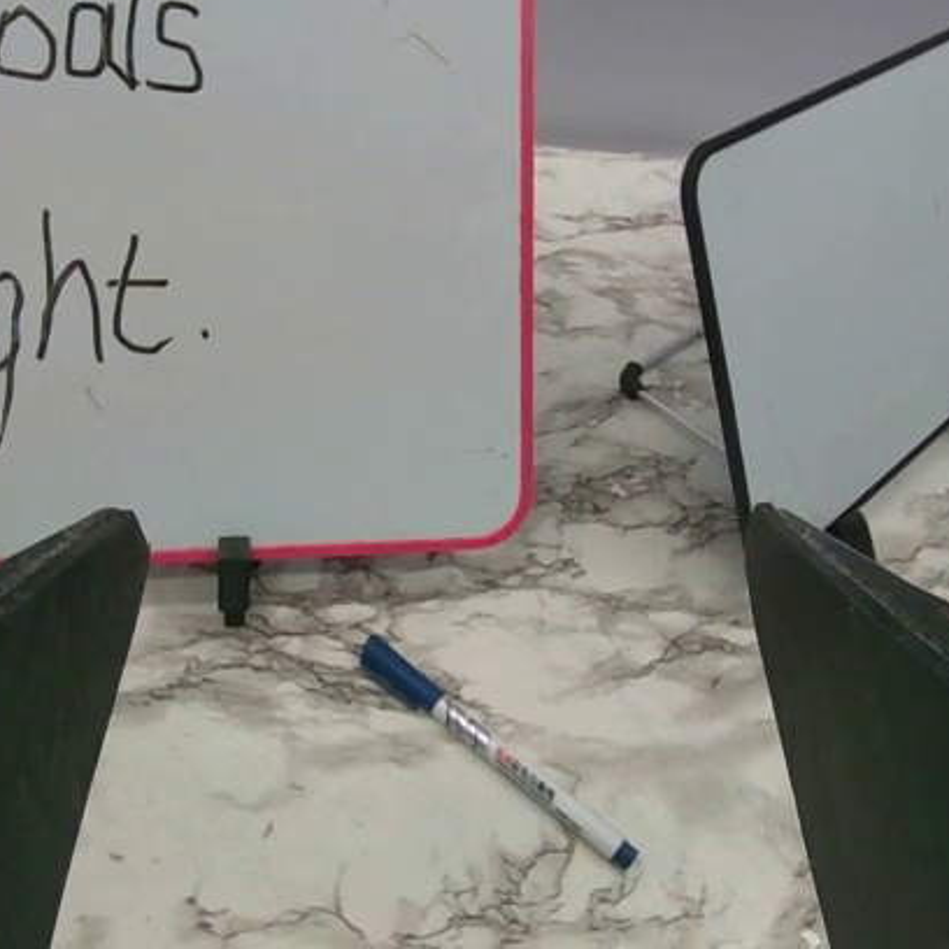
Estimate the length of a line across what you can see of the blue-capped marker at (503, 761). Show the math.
Actual span ≈ 13.8 cm
Opposite edges: (364, 647), (629, 863)
Span in the image = √((629 − 364)² + (863 − 647)²) = 342 px
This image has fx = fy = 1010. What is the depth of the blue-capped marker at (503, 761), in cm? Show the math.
Distance from the camera = focal length × actual span ÷ span in the image = 1010 × 13.8 ÷ 342 = 40.8 cm
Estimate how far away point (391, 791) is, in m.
0.40
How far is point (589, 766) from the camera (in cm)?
42.4
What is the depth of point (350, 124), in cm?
41.4
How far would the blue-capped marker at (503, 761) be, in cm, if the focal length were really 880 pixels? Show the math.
Distance from the camera = focal length × actual span ÷ span in the image = 880 × 13.8 ÷ 342 = 35.5 cm
